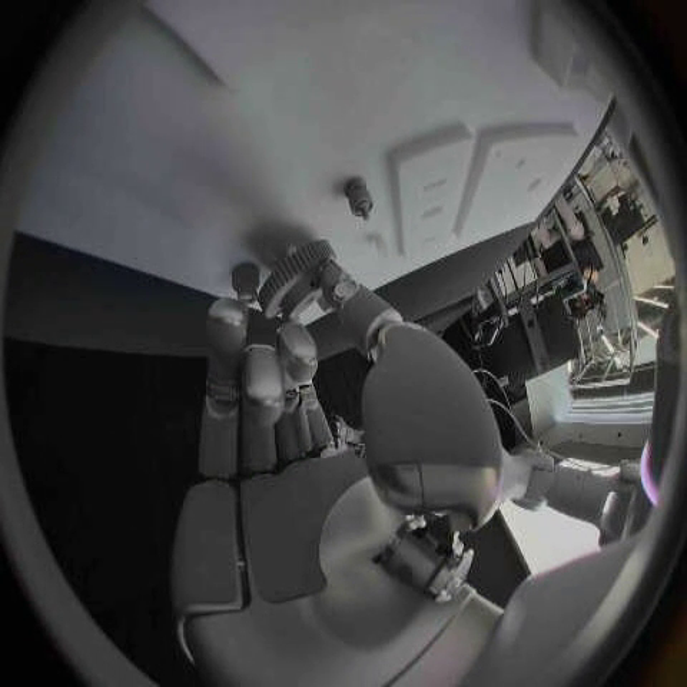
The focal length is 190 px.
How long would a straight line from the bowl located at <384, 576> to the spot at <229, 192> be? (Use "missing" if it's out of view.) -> missing
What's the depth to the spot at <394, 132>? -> The range from the camera to the spot at <394, 132> is 7.4cm.
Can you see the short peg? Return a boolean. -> True
